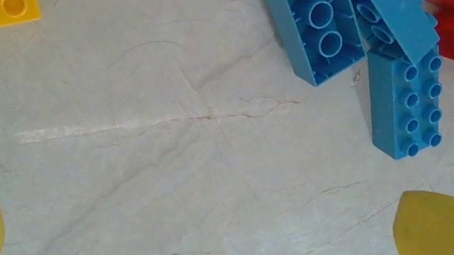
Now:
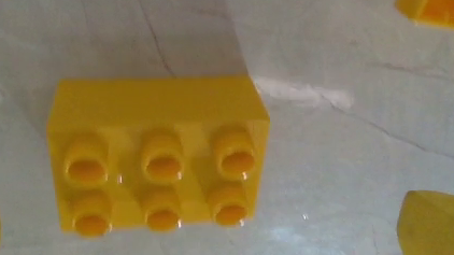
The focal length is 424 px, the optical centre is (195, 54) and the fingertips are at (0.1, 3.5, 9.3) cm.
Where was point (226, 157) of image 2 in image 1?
out of view
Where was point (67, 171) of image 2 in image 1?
out of view
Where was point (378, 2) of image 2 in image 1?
out of view
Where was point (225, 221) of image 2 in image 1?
[11, 10]
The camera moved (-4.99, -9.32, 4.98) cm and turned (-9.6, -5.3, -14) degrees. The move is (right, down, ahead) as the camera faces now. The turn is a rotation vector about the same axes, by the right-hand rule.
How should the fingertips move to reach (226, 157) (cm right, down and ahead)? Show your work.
Same point in image 1: out of view, so can't triangulate
Estimated depth ≈ 9.4 cm
Right of the camera = (x - centre x) · depth / focal length = (226 - 195) · 9.4 / 424 = 0.7 cm
Down from the camera = (y - centre y) · depth / focal length = (157 - 54) · 9.4 / 424 = 2.3 cm
From the fingertips = (right, down, depth) - fingertips = (0.7, 2.3, 9.4) - (0.1, 3.5, 9.3) = (0.6, -1.2, 0.1) cm
Is that point where the fingertips would close? maybe
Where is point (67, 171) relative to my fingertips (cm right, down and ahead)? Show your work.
Same point in image 1: out of view, so can't triangulate
Estimated depth ≈ 8.5 cm
Right of the camera = (x - centre x) · depth / focal length = (67 - 195) · 8.5 / 424 = -2.6 cm
Down from the camera = (y - centre y) · depth / focal length = (171 - 54) · 8.5 / 424 = 2.3 cm
From the fingertips = (right, down, depth) - fingertips = (-2.6, 2.3, 8.5) - (0.1, 3.5, 9.3) = (-2.7, -1.2, -0.8) cm
Is that point where the fingertips would close? maybe
